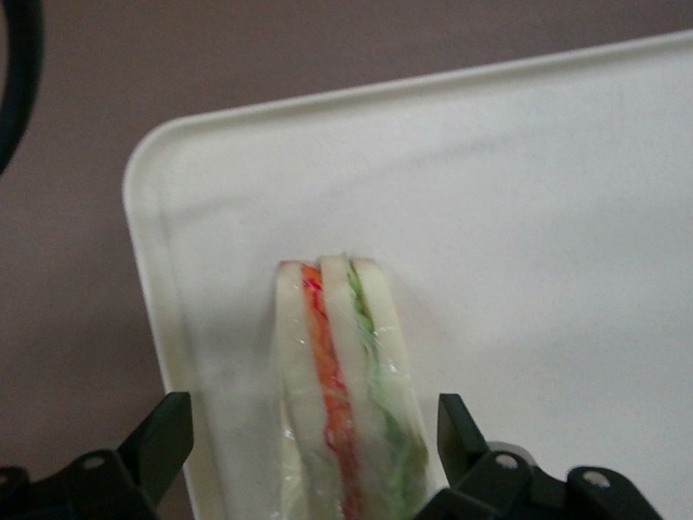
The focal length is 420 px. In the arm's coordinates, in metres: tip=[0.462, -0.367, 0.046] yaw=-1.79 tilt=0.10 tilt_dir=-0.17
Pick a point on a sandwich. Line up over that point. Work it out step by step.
Sandwich: pixel (347, 390)
Going straight down, the gripper lands at: (318, 400)
Offset right in the picture ~ 0.012 m
Offset up in the picture ~ 0.007 m
Picture right, in the arm's axes = (cos(yaw), sin(yaw)) = (cos(-1.79), sin(-1.79)) = (-0.217, -0.976)
Picture up, in the arm's axes = (-sin(yaw), cos(yaw)) = (0.976, -0.217)
Move = offset right * picture right + offset up * picture up = 0.012 * (-0.217, -0.976) + 0.007 * (0.976, -0.217) = (0.004, -0.013) m
Target = tip + move = (0.462, -0.367) + (0.004, -0.013) = (0.466, -0.380) m
Length of the move = sqrt(0.004**2 + (-0.013)**2) = 0.014 m
Lined up before moving (within 0.02 m)? 0.014 < 0.02, so yes
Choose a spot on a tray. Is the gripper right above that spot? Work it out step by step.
Tray: pixel (520, 217)
Going straight down, the gripper lands at: (318, 400)
Offset right in the picture ~ 0.094 m
Offset up in the picture ~ 0.072 m
Picture right, in the arm's axes = (cos(yaw), sin(yaw)) = (cos(-1.79), sin(-1.79)) = (-0.217, -0.976)
Picture up, in the arm's axes = (-sin(yaw), cos(yaw)) = (0.976, -0.217)
Move = offset right * picture right + offset up * picture up = 0.094 * (-0.217, -0.976) + 0.072 * (0.976, -0.217) = (0.050, -0.107) m
Target = tip + move = (0.462, -0.367) + (0.050, -0.107) = (0.512, -0.474) m
Length of the move = sqrt(0.050**2 + (-0.107)**2) = 0.118 m
Lined up (within 0.02 m)? 0.118 >= 0.02, so no
